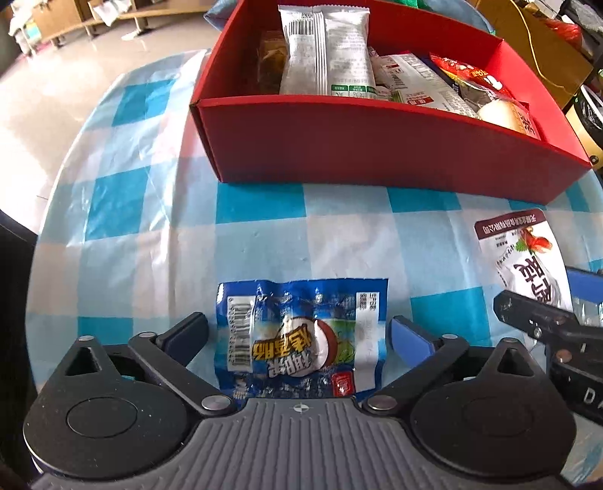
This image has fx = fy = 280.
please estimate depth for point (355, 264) 16 centimetres.
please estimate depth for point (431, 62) 22 centimetres.
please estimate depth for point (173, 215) 17 centimetres.
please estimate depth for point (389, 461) 4 centimetres.
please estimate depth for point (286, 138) 13 centimetres.
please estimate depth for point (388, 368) 14 centimetres.
